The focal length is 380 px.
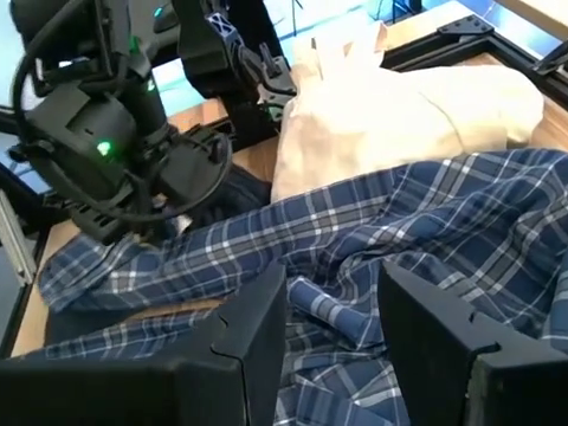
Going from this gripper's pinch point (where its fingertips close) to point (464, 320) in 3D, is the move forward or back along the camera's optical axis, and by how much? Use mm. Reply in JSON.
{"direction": "back", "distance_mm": 40}

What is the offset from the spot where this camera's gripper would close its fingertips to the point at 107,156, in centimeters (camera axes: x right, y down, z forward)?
(-14.2, -5.9, 17.1)

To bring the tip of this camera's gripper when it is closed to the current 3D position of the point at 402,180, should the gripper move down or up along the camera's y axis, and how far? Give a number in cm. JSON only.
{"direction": "up", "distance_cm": 5.0}

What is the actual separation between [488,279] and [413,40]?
45.8 centimetres

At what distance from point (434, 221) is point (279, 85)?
39.2 centimetres

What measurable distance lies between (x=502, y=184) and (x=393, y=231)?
0.096 m

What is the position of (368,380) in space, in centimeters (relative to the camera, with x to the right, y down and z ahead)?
(6.1, 12.0, 27.1)

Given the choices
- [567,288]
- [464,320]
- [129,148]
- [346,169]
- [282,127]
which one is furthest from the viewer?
[282,127]

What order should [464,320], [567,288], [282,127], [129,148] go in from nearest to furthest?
1. [464,320]
2. [567,288]
3. [129,148]
4. [282,127]

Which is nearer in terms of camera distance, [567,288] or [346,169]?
[567,288]

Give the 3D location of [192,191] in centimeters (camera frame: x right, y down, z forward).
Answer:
(-8.2, -2.0, 34.8)

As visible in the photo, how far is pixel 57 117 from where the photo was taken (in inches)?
10.45

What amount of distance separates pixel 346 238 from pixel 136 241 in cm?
24.1

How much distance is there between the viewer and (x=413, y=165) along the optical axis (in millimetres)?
357

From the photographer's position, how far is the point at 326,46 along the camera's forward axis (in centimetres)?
54.4

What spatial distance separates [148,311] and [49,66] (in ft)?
0.855

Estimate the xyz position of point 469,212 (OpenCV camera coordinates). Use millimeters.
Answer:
(155, -1, 314)

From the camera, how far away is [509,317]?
272mm

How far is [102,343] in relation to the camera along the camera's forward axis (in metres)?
0.421

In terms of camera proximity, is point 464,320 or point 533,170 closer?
point 464,320

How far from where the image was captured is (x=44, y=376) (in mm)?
35

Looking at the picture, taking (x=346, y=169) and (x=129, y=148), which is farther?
(x=346, y=169)

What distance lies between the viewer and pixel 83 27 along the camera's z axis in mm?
275

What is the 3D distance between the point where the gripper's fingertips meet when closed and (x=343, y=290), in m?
0.230

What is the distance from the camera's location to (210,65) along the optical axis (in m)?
0.479

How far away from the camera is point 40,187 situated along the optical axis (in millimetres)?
622

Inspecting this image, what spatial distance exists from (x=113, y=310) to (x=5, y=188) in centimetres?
28.0
